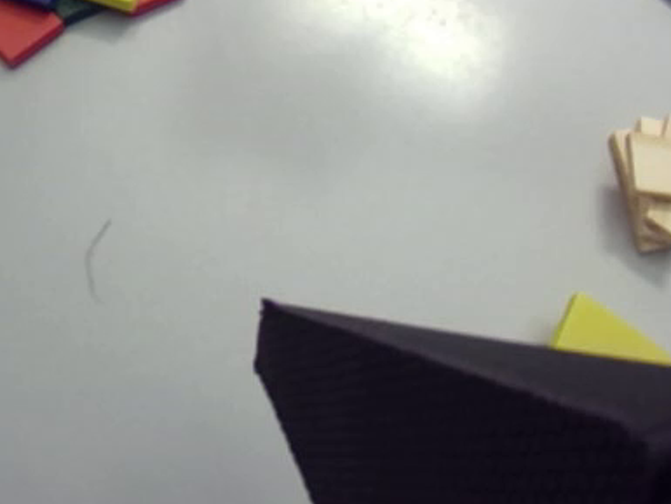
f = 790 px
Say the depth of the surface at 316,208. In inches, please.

9.0 inches

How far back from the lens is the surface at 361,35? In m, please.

0.248 meters

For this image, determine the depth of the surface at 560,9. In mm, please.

270 millimeters

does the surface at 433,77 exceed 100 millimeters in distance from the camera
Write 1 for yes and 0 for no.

1

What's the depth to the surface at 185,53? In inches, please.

9.2 inches

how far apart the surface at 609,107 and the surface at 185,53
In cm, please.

14.6 centimeters

